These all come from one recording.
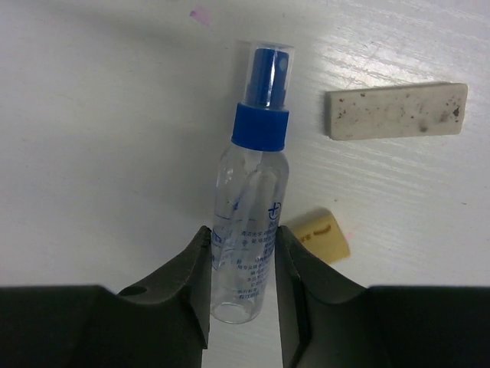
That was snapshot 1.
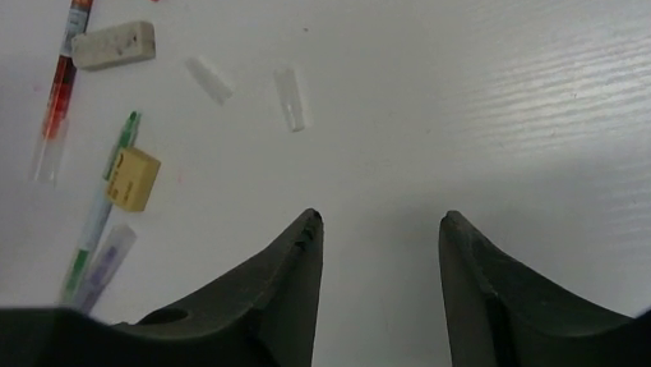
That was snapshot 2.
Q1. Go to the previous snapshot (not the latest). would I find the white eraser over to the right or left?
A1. Right

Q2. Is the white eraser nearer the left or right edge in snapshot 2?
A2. Left

